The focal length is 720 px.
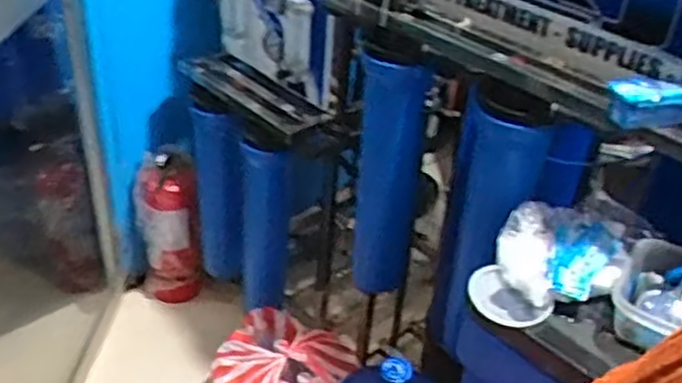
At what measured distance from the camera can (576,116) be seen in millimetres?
1021

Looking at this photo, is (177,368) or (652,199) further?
(177,368)

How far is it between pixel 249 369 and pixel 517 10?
0.922m

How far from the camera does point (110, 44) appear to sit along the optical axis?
164.1cm

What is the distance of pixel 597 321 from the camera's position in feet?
3.221

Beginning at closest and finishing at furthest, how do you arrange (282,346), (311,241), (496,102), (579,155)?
(496,102), (579,155), (282,346), (311,241)

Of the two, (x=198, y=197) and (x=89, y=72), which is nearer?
(x=89, y=72)

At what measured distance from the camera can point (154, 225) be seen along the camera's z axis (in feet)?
6.151

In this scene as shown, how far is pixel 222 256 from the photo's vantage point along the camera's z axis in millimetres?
1953

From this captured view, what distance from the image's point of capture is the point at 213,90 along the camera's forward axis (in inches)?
62.03

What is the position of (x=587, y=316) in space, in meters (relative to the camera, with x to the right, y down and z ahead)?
(0.333, 0.169, 0.978)

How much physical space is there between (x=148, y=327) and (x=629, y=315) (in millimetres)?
1337

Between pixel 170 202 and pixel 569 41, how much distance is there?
111.5 centimetres

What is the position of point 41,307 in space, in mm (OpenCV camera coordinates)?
(-834, 323, 2015)

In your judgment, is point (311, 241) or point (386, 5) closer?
point (386, 5)

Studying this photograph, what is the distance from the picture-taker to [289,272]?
201.0 centimetres

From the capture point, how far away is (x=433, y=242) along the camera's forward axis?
2398mm

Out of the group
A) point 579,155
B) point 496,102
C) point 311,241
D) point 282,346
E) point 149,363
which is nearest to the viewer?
point 496,102

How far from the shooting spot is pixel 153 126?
1799mm

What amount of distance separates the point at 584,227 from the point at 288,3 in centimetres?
75.5

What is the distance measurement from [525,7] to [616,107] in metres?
0.292

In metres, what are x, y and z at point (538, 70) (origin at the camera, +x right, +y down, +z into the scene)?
(0.290, -0.177, 1.061)

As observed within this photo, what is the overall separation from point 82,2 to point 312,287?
95.9 cm
